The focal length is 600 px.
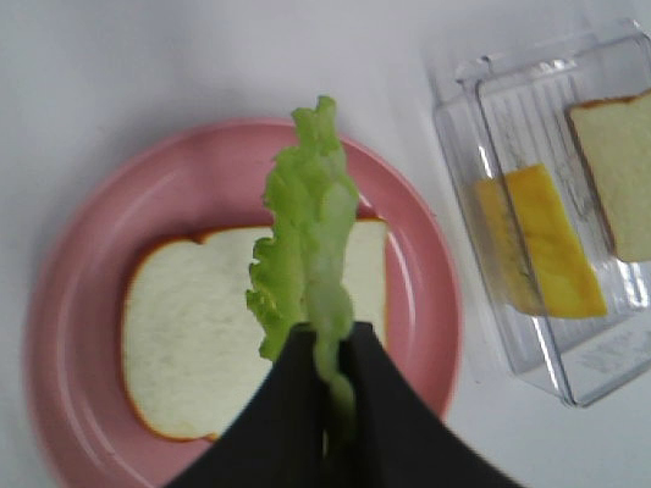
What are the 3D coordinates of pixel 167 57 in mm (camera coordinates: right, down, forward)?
(-79, -94, 300)

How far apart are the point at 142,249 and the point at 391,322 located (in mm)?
135

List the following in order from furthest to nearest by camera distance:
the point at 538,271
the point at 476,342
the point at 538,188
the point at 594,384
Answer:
the point at 476,342
the point at 594,384
the point at 538,271
the point at 538,188

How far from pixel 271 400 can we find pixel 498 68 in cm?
28.3

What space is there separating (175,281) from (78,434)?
76 mm

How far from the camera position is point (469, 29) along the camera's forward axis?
0.37 meters

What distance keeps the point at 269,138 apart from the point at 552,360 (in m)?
0.19

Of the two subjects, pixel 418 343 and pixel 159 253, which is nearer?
pixel 159 253

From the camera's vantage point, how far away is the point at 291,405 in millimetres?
87

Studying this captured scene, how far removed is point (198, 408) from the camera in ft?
0.91

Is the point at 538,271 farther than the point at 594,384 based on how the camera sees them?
No

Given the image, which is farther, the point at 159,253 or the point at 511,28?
the point at 511,28

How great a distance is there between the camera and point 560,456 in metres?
0.39

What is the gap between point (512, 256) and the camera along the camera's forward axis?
0.33 m

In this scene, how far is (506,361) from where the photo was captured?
1.218 ft

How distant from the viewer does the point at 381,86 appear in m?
0.34

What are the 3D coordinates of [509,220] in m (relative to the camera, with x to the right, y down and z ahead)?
(0.097, -0.013, 0.316)

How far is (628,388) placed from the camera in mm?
407

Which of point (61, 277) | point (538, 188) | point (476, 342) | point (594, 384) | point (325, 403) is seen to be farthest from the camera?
point (476, 342)

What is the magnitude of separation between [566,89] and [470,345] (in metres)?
0.18

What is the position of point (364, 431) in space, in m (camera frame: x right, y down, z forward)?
(0.005, 0.025, 0.082)

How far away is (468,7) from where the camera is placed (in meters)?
0.37

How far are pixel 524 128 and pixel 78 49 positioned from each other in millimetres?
261
